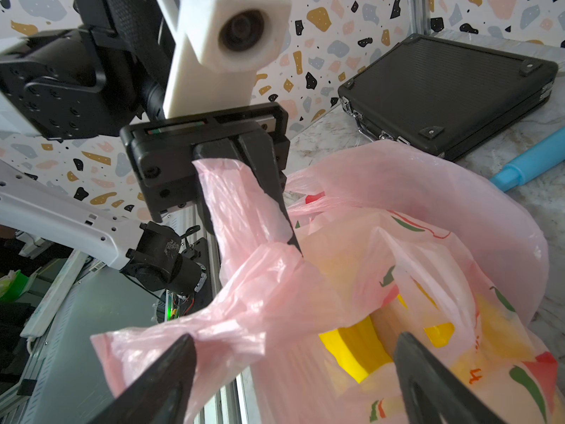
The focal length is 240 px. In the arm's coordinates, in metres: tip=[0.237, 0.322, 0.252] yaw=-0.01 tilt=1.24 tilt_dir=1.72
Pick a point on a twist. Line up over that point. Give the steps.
Twist: at (274, 282)
Where the gripper would land: (389, 406)
Error right in the picture ≈ 0.000 m
Error up in the picture ≈ 0.016 m
Picture right, in the arm's axes = (cos(yaw), sin(yaw)) = (cos(-0.01), sin(-0.01)) = (1.000, -0.010)
Picture up, in the arm's axes = (-sin(yaw), cos(yaw)) = (0.010, 1.000)
Move = error right × picture right + error up × picture up = 0.000 × (1.000, -0.010) + 0.016 × (0.010, 1.000) = (0.000, 0.016) m
New position = tip + move = (0.237, 0.322) + (0.000, 0.016) = (0.237, 0.338) m
Length of the move = √(0.000² + 0.016²) = 0.016 m
Lined up before moving (within 0.02 m)? 0.016 < 0.02, so yes
